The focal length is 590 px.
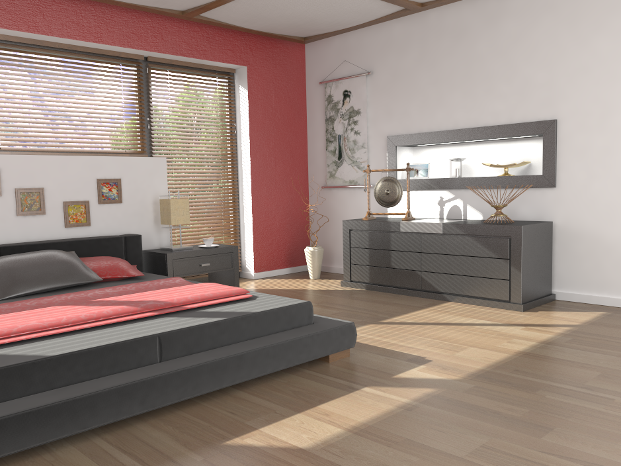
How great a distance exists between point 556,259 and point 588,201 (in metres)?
0.50

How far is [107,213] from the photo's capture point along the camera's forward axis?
15.4ft

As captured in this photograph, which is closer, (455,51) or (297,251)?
(455,51)

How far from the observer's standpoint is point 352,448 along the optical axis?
2044mm

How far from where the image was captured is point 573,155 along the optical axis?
4.37 meters

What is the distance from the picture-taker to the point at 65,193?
176 inches

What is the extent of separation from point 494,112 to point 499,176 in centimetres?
52

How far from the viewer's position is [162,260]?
4.65 meters

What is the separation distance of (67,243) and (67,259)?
0.58 metres

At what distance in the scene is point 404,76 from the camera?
540cm

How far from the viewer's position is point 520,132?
463 centimetres

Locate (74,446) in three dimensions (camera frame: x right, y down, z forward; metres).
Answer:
(-0.86, 0.77, 2.11)

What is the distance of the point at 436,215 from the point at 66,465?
12.9 ft

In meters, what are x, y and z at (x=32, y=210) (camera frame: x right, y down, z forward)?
(-2.04, -0.16, 4.30)

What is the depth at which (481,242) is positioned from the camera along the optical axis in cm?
434

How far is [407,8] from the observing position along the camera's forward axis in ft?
16.3

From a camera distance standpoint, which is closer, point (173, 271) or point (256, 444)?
point (256, 444)

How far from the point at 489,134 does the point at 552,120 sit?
52 cm

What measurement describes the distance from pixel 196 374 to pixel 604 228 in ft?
10.6

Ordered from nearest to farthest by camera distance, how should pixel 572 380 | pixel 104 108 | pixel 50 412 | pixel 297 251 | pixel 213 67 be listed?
pixel 50 412
pixel 572 380
pixel 104 108
pixel 213 67
pixel 297 251

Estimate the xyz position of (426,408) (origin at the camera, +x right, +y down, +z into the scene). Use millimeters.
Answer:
(476, 718, 2393)

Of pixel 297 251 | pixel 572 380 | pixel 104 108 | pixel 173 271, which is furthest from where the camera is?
pixel 297 251

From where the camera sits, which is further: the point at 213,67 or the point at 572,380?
the point at 213,67
